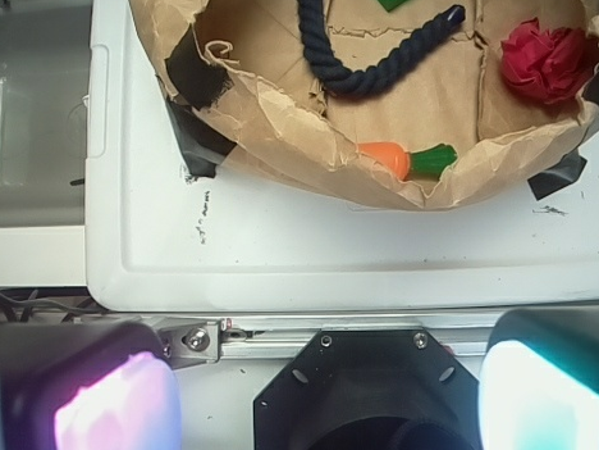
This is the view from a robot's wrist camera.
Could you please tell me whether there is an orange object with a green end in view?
Yes, there is one.
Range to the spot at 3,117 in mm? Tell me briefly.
Somewhere near 339mm.
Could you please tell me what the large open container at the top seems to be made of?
Crumpled brown paper
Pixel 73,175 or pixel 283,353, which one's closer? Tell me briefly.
Should be pixel 283,353.
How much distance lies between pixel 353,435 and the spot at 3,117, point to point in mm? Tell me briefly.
~358mm
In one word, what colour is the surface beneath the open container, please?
White
